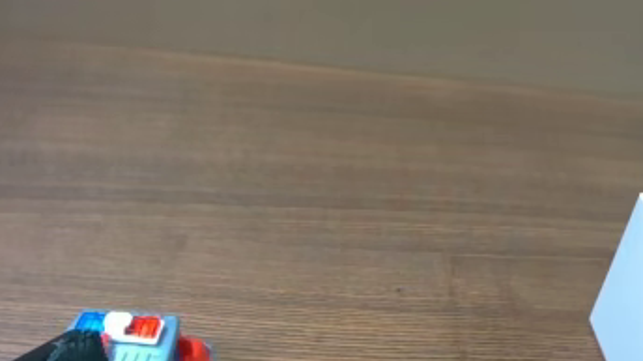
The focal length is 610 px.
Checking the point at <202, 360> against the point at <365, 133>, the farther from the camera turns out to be the point at <365, 133>.
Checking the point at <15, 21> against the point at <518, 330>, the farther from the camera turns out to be the point at <15, 21>.
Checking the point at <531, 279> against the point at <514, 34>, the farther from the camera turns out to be the point at <514, 34>.
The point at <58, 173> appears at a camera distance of 43.8 cm.
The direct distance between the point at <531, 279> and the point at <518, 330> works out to 4.7 cm.
